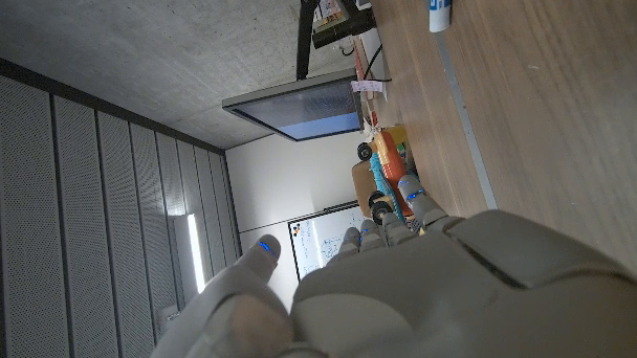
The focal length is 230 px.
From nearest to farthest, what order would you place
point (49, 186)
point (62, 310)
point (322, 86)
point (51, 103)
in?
point (322, 86)
point (62, 310)
point (49, 186)
point (51, 103)

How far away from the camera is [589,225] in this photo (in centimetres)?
13.8

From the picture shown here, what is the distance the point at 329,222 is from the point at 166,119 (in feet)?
5.05

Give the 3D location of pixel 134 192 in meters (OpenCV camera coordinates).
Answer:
(-1.191, 0.080, 1.502)

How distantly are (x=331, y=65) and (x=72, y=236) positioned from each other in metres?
1.80

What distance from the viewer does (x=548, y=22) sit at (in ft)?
0.45

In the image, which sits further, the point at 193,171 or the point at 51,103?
the point at 193,171

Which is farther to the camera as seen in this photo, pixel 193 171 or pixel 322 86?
pixel 193 171

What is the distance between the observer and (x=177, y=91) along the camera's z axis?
1582mm

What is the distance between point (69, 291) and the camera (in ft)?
3.48

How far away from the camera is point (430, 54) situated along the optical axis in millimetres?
308

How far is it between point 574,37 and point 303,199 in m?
2.27

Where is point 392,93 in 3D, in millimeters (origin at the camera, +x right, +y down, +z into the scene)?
(241, -255, 770)

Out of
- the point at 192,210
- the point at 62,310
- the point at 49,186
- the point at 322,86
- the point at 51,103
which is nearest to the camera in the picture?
the point at 322,86

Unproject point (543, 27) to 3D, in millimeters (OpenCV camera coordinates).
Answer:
(132, -82, 141)

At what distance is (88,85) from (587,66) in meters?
1.94

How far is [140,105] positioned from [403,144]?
1.77 metres

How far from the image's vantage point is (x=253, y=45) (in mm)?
1383

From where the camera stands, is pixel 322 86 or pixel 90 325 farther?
pixel 90 325

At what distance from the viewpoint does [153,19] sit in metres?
1.09

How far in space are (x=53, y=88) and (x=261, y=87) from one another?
112.1 cm

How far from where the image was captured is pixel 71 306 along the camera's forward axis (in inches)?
41.45

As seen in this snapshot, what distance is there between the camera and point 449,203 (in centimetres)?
36.2
